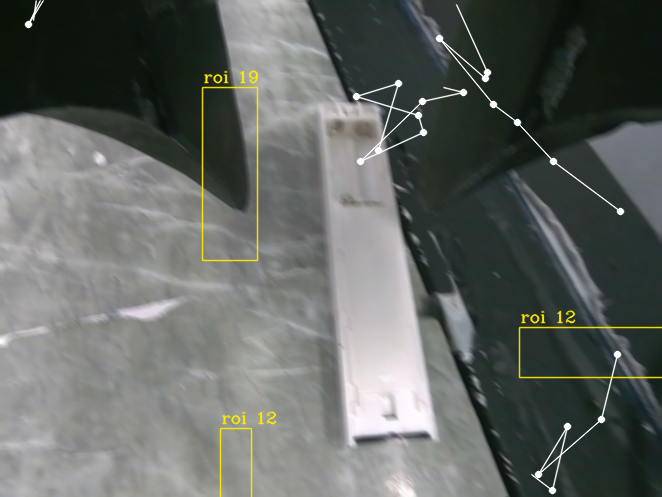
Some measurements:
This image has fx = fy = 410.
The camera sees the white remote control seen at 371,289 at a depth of 17 centimetres.
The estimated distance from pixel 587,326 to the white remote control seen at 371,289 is 9 centimetres.
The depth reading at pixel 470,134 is 10 centimetres.
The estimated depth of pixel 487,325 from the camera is 17 centimetres.
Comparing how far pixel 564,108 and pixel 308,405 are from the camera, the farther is pixel 308,405.
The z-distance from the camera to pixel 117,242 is 18 centimetres.
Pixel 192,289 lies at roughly 17 centimetres from the camera.
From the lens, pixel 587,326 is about 17 centimetres away.
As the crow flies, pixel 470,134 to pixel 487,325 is 10 centimetres.
